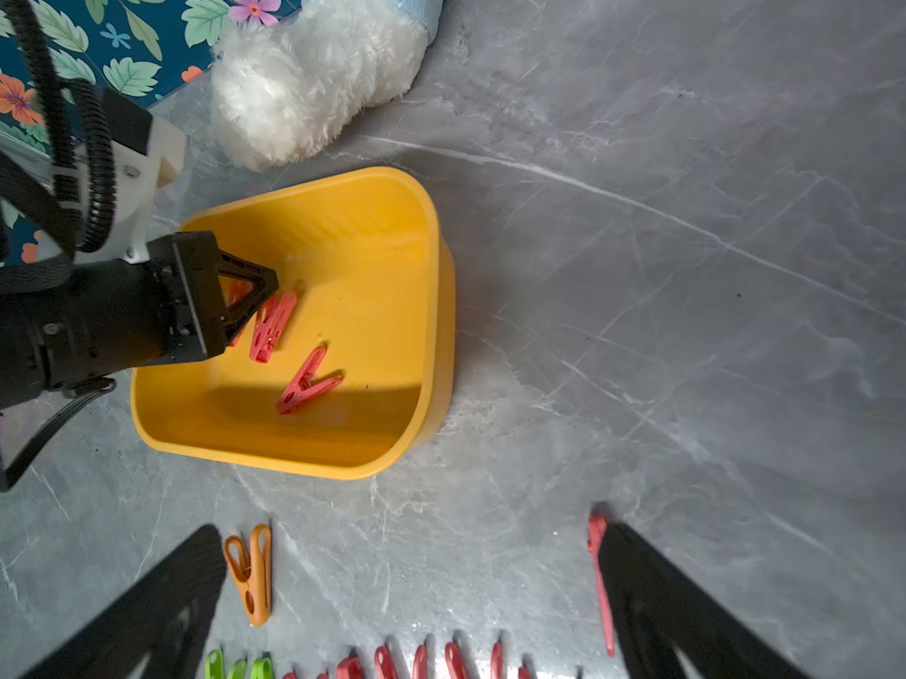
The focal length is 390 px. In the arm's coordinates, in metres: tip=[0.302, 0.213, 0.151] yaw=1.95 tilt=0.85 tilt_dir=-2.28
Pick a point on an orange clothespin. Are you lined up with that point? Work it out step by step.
Orange clothespin: at (252, 571)
Spot straight below the gripper: (518, 489)
Gap right in the image ≈ -0.182 m
Gap up in the image ≈ -0.061 m
Image right, in the arm's axes = (cos(yaw), sin(yaw)) = (cos(1.95), sin(1.95)) = (-0.370, 0.929)
Image up, in the arm's axes = (-sin(yaw), cos(yaw)) = (-0.929, -0.370)
Move = gap right × image right + gap up × image up = -0.182 × (-0.370, 0.929) + (-0.061) × (-0.929, -0.370) = (0.124, -0.147) m
Target = tip + move = (0.302, 0.213) + (0.124, -0.147) = (0.426, 0.066) m
Distance to move = √(0.124² + (-0.147)²) = 0.192 m
Lined up (within 0.02 m)? 0.192 ≥ 0.02, so no
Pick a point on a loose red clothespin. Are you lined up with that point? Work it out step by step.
Loose red clothespin: at (305, 384)
Spot straight below the gripper: (518, 489)
Gap right in the image ≈ -0.150 m
Gap up in the image ≈ 0.061 m
Image right, in the arm's axes = (cos(yaw), sin(yaw)) = (cos(1.95), sin(1.95)) = (-0.370, 0.929)
Image up, in the arm's axes = (-sin(yaw), cos(yaw)) = (-0.929, -0.370)
Move = gap right × image right + gap up × image up = -0.150 × (-0.370, 0.929) + 0.061 × (-0.929, -0.370) = (-0.001, -0.162) m
Target = tip + move = (0.302, 0.213) + (-0.001, -0.162) = (0.301, 0.051) m
Distance to move = √((-0.001)² + (-0.162)²) = 0.162 m
Lined up (within 0.02 m)? 0.162 ≥ 0.02, so no
